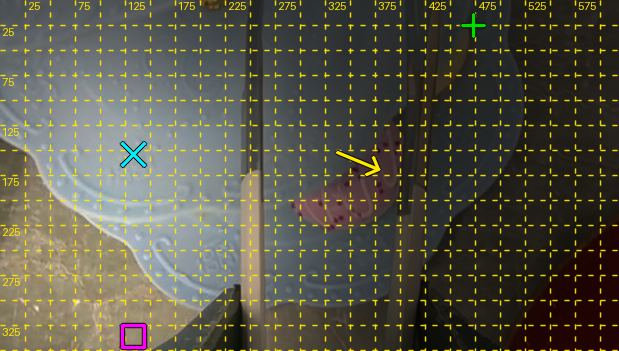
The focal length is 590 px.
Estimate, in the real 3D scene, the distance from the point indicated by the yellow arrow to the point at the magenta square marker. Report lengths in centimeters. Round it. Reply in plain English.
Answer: Approximately 17 centimeters.
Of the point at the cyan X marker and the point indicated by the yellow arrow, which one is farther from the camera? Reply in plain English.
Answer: The point indicated by the yellow arrow.
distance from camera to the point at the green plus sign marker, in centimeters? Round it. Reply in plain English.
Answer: Around 31 centimeters.
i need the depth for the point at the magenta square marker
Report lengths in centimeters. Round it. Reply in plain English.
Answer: The camera is 34 centimeters from the point at the magenta square marker.
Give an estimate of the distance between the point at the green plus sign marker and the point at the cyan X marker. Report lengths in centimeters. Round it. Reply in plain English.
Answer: Roughly 18 centimeters.
